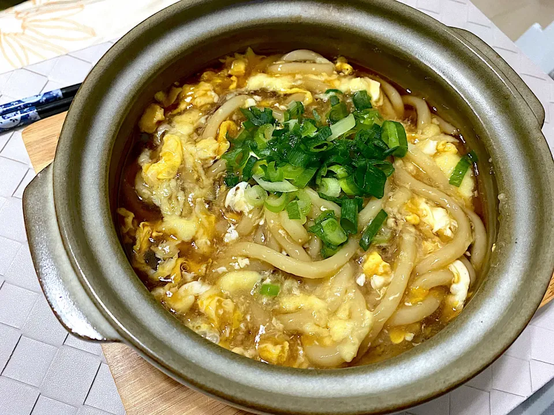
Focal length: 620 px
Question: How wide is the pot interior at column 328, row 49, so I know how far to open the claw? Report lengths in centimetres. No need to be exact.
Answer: About 14 cm

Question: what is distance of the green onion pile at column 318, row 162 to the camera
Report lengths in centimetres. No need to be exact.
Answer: About 25 cm

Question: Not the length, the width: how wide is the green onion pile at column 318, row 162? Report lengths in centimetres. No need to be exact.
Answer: About 7 cm

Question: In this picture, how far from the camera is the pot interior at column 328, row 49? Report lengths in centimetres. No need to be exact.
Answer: About 29 cm

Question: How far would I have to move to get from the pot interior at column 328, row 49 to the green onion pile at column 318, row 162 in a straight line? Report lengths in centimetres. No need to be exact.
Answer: About 7 cm

